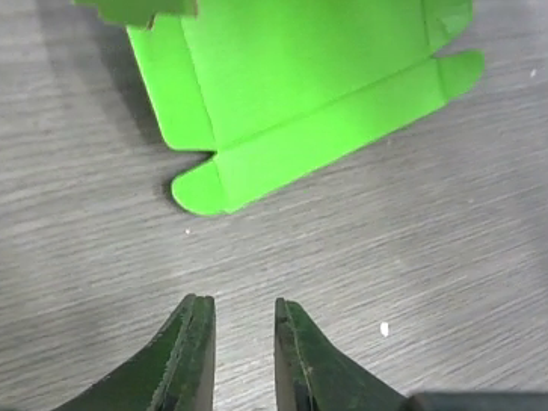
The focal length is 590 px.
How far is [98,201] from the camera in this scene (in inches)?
8.21

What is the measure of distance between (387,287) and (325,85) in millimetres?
90

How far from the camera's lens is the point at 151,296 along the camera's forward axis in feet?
0.691

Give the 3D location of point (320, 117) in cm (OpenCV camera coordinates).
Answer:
(1.9, -3.6, 24.7)

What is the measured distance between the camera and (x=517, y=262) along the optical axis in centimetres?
29.8

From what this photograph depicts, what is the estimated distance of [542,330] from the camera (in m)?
0.297

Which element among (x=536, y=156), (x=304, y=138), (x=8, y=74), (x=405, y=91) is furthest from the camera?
(x=536, y=156)

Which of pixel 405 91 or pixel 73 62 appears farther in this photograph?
pixel 405 91

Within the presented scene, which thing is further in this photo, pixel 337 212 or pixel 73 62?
pixel 337 212

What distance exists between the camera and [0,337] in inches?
7.30

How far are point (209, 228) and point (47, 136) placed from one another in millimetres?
66

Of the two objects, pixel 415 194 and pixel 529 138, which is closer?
pixel 415 194

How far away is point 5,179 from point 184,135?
0.063 metres

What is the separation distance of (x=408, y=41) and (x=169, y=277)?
146 millimetres

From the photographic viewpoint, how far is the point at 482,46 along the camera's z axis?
316 millimetres

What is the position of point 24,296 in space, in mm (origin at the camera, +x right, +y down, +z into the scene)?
(-82, 30, 191)

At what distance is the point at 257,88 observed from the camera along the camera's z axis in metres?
0.228

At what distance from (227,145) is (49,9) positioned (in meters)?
0.080

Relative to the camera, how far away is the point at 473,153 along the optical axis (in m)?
0.299

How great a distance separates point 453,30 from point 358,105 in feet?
0.205

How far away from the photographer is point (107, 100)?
218 millimetres

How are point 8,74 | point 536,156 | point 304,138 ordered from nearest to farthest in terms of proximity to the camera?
point 8,74 < point 304,138 < point 536,156

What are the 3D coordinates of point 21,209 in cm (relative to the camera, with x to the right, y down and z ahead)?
(-8.5, 0.1, 19.6)
